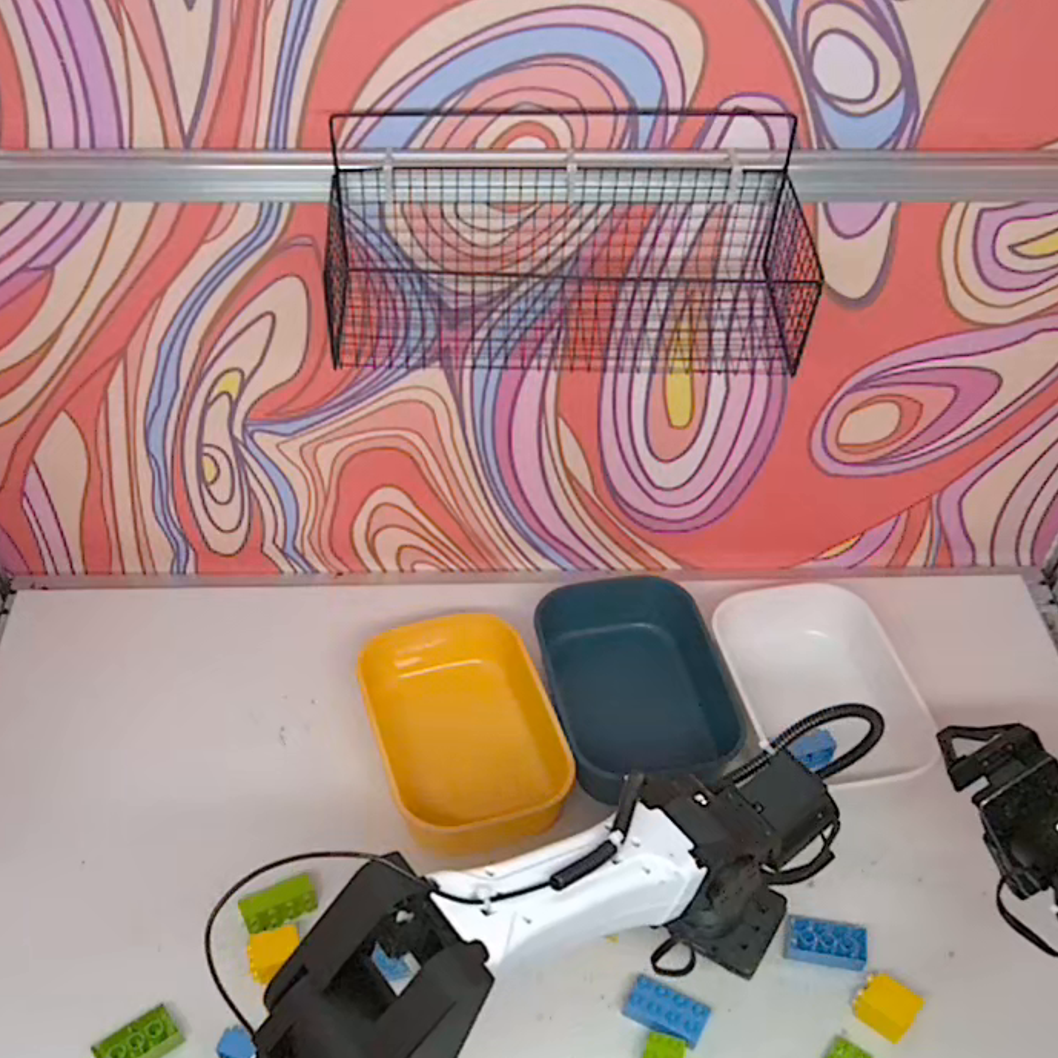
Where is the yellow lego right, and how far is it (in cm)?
(885, 1005), 90.9 cm
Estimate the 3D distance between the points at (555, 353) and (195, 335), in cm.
34.3
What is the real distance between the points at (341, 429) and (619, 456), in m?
0.290
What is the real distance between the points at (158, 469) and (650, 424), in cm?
51.3
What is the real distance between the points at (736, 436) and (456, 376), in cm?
29.9
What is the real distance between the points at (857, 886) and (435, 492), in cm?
58.5
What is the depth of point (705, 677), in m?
1.083
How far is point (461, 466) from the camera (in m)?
1.188
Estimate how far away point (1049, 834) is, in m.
0.790
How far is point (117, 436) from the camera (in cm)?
114.7
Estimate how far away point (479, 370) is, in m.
1.108
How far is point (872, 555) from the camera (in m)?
1.289
